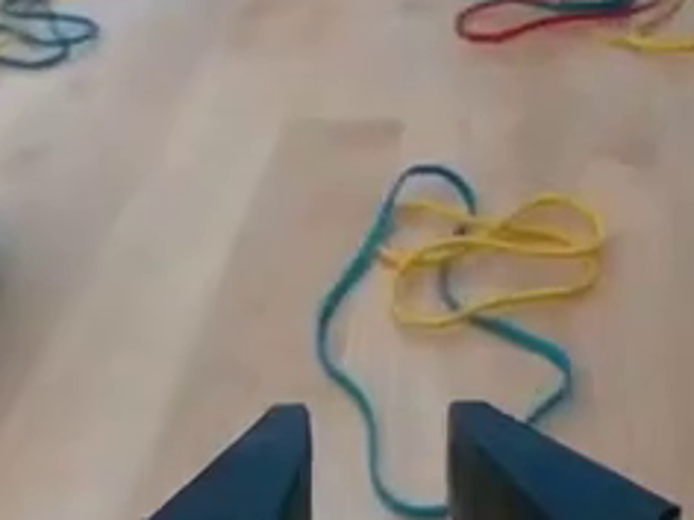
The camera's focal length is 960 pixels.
Depth estimate for point (x=10, y=71), please. Measure in cm.
approximately 43.7cm
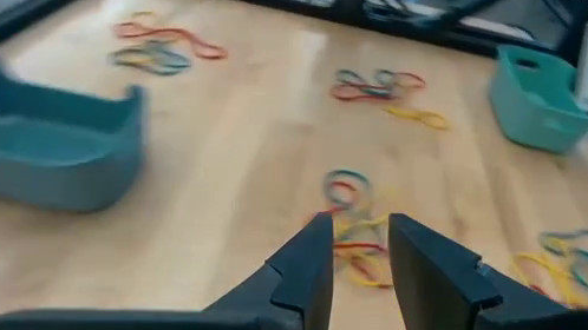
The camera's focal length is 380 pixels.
Depth estimate for point (x=286, y=66), please. Measure in cm.
approximately 49.1cm
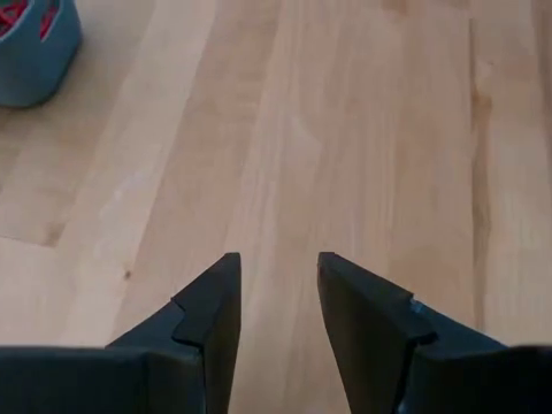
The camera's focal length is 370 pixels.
Depth estimate for point (x=132, y=175), please. Measure in cm.
approximately 22.2cm
